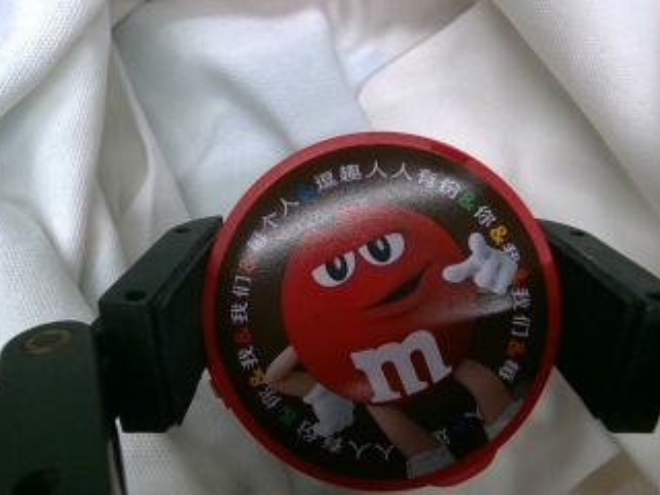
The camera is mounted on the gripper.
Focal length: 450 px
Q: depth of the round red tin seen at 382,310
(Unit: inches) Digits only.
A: 2.7
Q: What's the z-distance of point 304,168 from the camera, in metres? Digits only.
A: 0.072
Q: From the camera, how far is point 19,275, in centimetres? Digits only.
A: 11.1
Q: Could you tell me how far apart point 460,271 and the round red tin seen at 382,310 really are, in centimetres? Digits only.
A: 1.4
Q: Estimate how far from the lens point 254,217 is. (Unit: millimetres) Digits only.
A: 73
